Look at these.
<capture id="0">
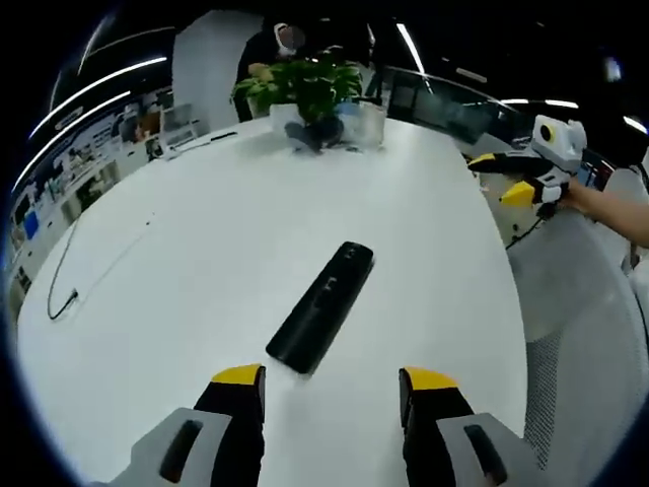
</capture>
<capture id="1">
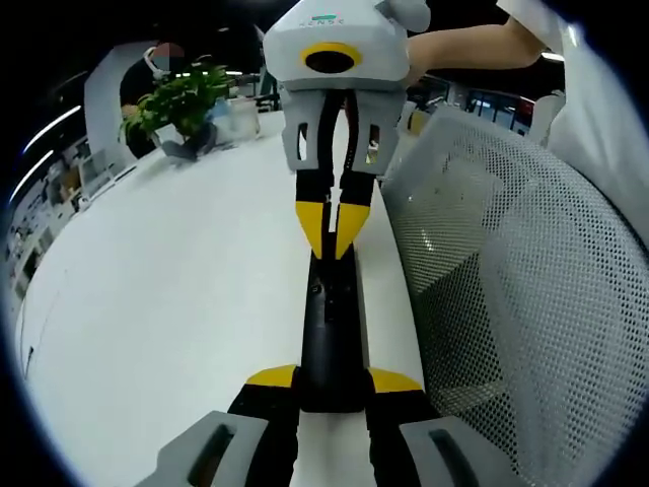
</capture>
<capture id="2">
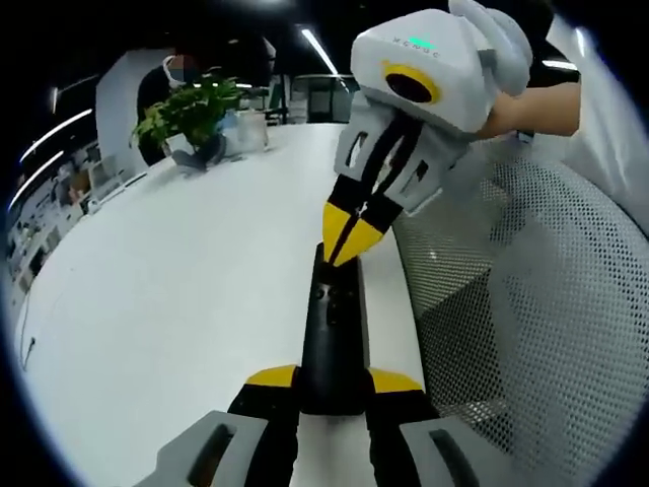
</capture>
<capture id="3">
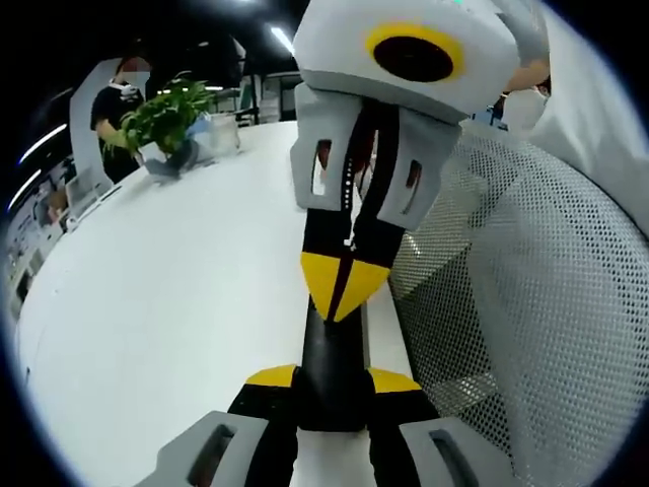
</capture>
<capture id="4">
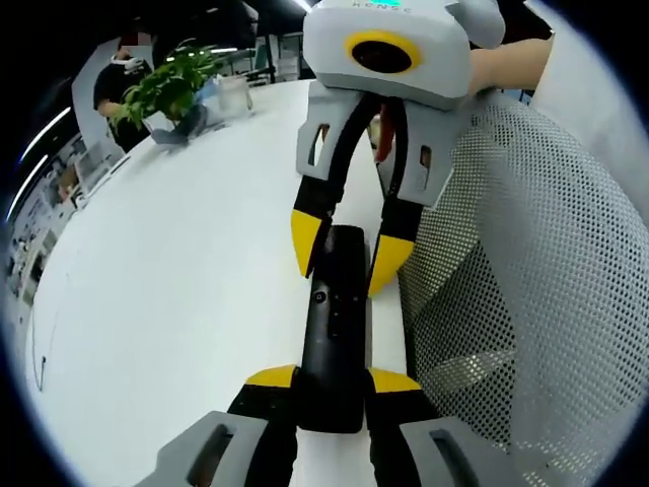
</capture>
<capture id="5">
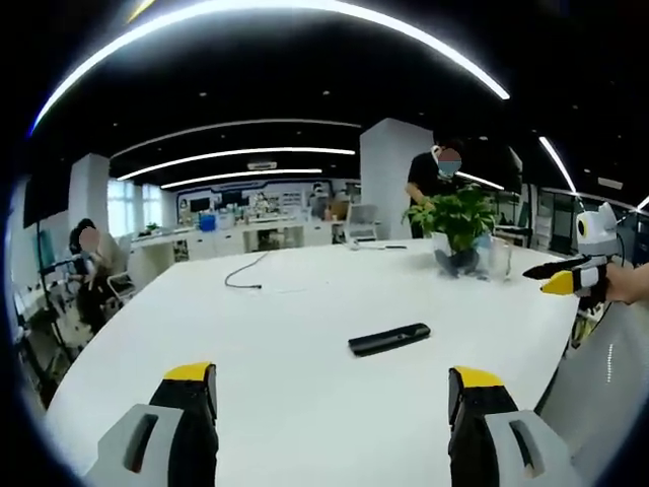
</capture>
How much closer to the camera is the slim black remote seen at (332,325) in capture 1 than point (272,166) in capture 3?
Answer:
0.28 m.
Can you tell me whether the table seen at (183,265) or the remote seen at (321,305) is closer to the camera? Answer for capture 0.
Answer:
The remote.
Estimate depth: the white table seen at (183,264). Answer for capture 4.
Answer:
Approx. 0.18 m.
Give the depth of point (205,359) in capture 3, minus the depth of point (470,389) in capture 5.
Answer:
0.06 m.
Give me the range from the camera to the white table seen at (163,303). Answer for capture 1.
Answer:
Approx. 0.15 m.
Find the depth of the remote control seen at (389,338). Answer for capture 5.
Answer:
Approx. 0.34 m.
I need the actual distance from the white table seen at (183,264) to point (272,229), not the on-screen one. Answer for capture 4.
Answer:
Approx. 0.10 m.
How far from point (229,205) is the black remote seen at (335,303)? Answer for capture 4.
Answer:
Approx. 0.18 m.
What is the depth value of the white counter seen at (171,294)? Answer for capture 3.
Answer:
Approx. 0.17 m.
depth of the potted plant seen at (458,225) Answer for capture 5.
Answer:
Approx. 0.69 m.
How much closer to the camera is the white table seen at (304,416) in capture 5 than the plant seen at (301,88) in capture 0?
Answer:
0.24 m.
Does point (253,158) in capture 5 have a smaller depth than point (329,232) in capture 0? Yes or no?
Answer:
No.
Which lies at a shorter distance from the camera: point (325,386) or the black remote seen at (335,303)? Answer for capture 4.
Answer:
Point (325,386).
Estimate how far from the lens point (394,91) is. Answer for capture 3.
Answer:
Approx. 0.06 m.
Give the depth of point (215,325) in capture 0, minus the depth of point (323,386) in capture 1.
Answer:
0.06 m.
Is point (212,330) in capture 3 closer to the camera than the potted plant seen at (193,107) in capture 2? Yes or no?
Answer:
Yes.
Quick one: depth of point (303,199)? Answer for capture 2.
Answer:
Approx. 0.32 m.
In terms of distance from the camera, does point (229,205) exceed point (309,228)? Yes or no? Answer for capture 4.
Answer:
Yes.
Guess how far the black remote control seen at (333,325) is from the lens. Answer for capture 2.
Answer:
Approx. 0.13 m.
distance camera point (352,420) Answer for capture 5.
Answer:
Approx. 0.20 m.
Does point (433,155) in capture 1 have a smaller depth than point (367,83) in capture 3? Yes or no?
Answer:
No.
